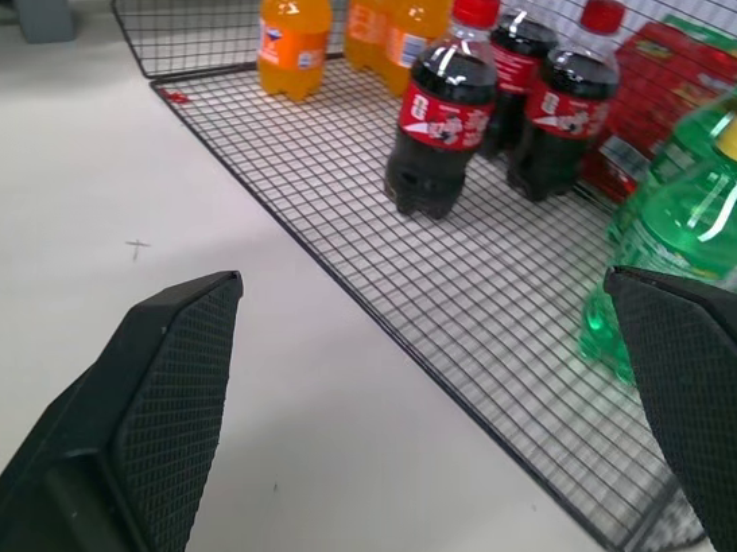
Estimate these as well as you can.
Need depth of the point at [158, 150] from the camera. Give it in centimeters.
Approx. 40.2 centimeters
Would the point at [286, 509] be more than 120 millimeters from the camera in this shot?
Yes
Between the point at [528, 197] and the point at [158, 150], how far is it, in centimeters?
Approx. 30.6 centimeters
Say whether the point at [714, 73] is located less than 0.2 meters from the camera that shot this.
No
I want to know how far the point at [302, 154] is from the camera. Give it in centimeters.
Approx. 43.9 centimeters
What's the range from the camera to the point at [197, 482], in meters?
Approx. 0.078 meters
